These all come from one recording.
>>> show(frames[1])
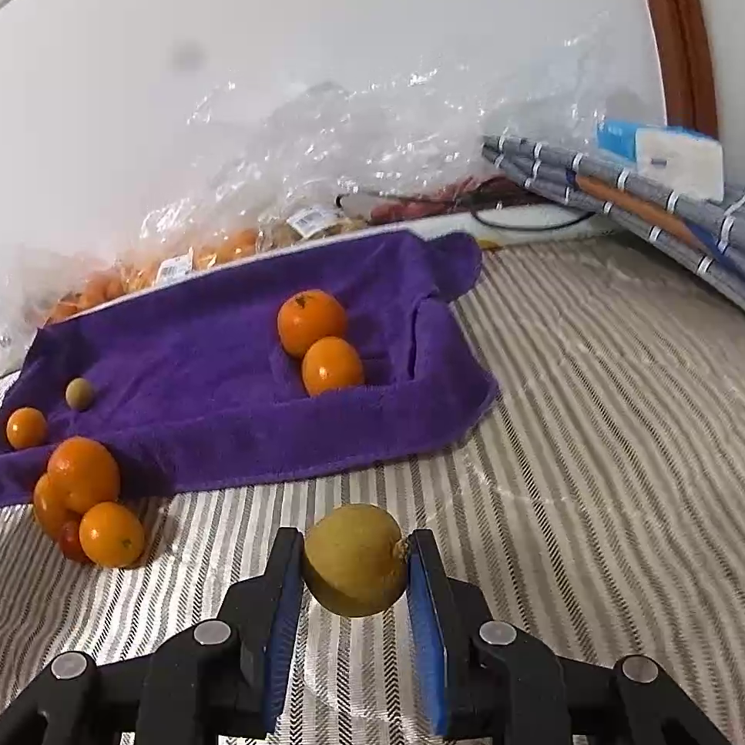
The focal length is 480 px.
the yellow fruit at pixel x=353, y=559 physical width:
0.023 meters
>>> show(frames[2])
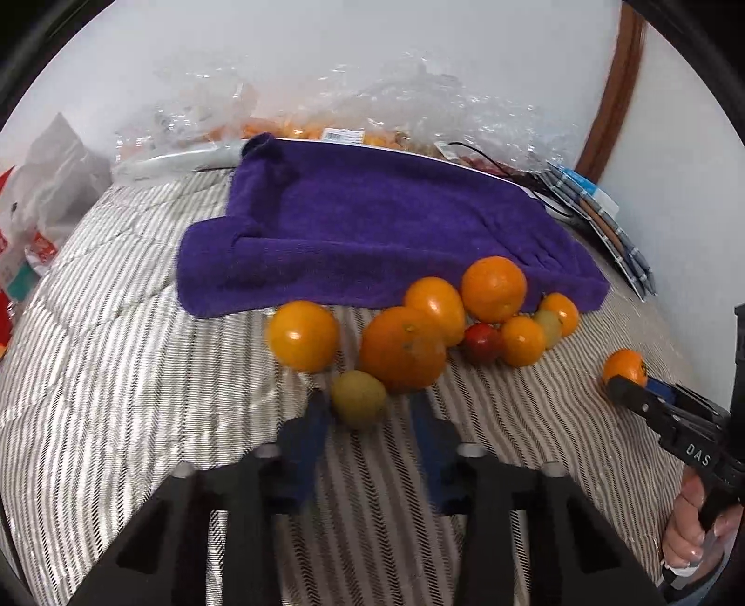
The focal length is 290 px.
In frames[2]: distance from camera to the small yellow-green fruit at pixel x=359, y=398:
0.111 meters
